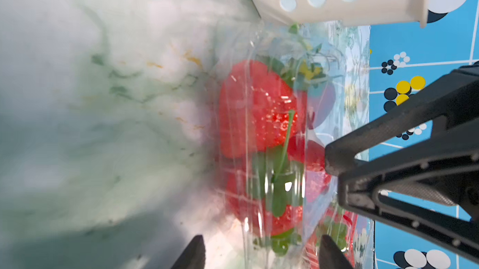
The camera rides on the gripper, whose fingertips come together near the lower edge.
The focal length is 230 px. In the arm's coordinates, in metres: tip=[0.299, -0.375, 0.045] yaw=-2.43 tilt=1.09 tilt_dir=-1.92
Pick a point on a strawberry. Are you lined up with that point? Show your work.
Strawberry: pixel (257, 98)
Going straight down, the gripper lands at: (204, 230)
Offset right in the picture ≈ 0.005 m
Offset up in the picture ≈ 0.058 m
Picture right, in the arm's axes = (cos(yaw), sin(yaw)) = (cos(-2.43), sin(-2.43)) = (-0.757, -0.653)
Picture up, in the arm's axes = (-sin(yaw), cos(yaw)) = (0.653, -0.757)
Move = offset right × picture right + offset up × picture up = 0.005 × (-0.757, -0.653) + 0.058 × (0.653, -0.757) = (0.034, -0.047) m
Target = tip + move = (0.299, -0.375) + (0.034, -0.047) = (0.333, -0.422) m
Length of the move = √(0.034² + (-0.047)²) = 0.058 m
Lined up (within 0.02 m)? 0.058 ≥ 0.02, so no
